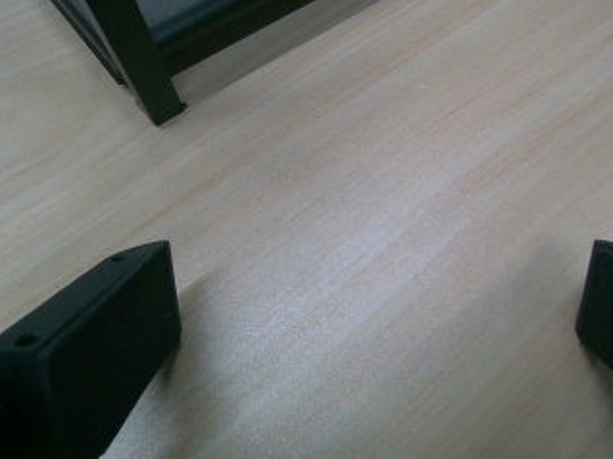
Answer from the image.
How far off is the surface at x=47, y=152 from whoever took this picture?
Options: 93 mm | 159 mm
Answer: 159 mm
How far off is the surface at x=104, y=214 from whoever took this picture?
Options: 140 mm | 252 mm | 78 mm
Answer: 140 mm
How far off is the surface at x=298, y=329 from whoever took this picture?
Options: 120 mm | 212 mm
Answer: 120 mm
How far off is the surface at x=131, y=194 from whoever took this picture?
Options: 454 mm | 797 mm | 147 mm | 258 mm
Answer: 147 mm
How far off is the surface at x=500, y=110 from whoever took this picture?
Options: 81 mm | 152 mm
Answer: 152 mm
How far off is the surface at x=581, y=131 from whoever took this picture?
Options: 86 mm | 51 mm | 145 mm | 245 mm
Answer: 145 mm
